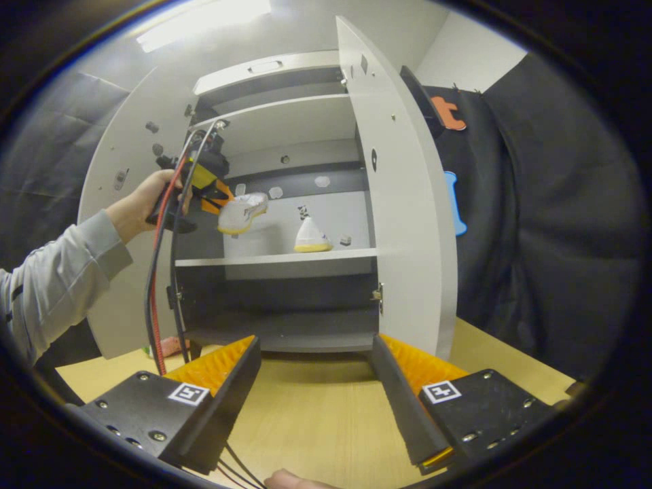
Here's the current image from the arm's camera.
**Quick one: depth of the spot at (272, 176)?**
71.4 centimetres

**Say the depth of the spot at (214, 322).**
50.1 centimetres

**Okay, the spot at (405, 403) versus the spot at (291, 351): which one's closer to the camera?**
the spot at (405, 403)

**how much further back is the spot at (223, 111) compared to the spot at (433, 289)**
44.6 centimetres

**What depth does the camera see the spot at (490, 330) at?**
77.5 centimetres

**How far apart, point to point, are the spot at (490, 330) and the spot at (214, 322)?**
119.1 centimetres

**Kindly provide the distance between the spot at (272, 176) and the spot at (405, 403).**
77.0 centimetres

